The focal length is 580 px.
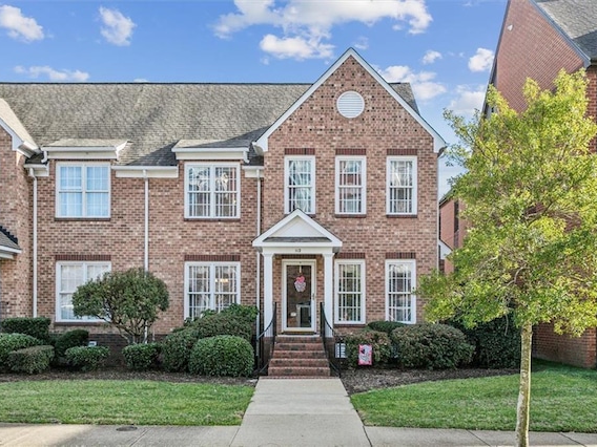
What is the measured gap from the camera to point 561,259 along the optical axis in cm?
738

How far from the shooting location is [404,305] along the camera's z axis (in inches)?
714

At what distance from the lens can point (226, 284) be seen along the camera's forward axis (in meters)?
18.8

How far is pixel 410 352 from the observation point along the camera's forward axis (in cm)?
1533

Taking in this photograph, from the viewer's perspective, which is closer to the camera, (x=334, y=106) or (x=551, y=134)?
(x=551, y=134)

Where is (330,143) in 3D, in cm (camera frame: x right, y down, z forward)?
(100, -251, 1824)

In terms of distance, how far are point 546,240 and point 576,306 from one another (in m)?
0.92

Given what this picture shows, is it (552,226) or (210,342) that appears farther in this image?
(210,342)

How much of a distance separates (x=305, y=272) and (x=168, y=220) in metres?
4.69

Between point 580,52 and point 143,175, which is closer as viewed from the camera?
point 580,52

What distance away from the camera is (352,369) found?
1554cm

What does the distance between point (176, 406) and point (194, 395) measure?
121cm

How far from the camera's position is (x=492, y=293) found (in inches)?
304

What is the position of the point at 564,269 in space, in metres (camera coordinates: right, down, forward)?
(3.51, 0.60, 7.70)

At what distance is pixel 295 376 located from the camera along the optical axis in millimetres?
14782

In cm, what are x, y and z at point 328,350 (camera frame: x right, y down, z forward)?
(83, 355, 1626)

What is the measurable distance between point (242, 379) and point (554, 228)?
871 cm

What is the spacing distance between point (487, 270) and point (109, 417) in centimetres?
649

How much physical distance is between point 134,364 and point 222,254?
4826 millimetres

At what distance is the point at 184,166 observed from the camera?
18.7 m

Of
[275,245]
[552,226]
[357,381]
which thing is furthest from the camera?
[275,245]

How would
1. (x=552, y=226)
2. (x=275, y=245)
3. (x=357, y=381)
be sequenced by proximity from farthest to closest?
(x=275, y=245)
(x=357, y=381)
(x=552, y=226)

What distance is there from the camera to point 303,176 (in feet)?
60.2
